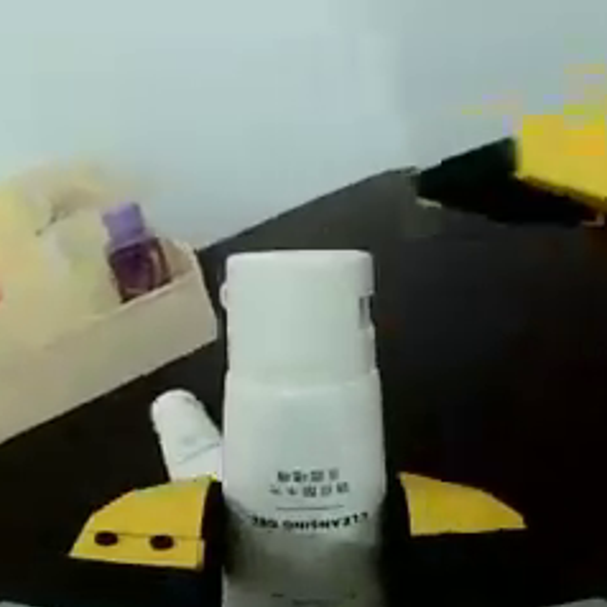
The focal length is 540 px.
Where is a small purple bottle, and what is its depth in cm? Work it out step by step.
Location: (138, 263)
Opposite edges: (118, 205), (148, 292)
Apparent size = sqrt((148 - 118)^2 + (292 - 205)^2) = 92 px
Actual size: about 6.4 cm
Depth = focal length * actual size / apparent size = 540 * 6.4 / 92 = 37.6 cm
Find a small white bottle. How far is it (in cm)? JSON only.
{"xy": [304, 452], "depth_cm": 9.2}
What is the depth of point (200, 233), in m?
0.601
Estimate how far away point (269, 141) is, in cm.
62.7
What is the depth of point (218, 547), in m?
0.090
